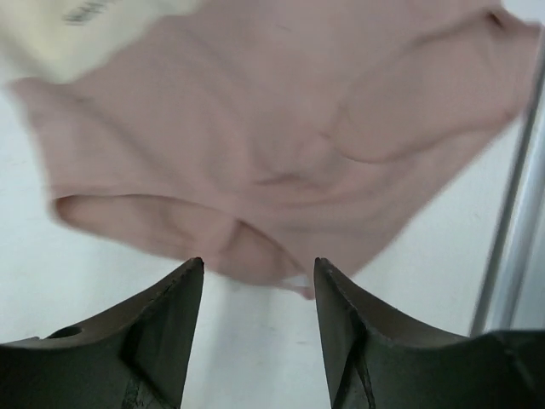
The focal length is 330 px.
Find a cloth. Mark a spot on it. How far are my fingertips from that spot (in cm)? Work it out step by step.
Where the fingertips would meet: at (259, 262), depth ~ 14.8 cm
Cloth: at (256, 136), depth ~ 21.8 cm
Ahead = object depth - fingertip depth = 21.8 - 14.8 = 7.0 cm
Right of the fingertips ~ -0.6 cm
Down from the fingertips ~ -7.1 cm
Total distance = sqrt(ahead**2 + right**2 + down**2) = sqrt(7.0**2 + (-0.6)**2 + (-7.1)**2) = 10.0 cm
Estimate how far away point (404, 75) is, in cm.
21.9
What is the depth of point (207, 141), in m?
0.218
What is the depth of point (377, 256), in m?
0.223
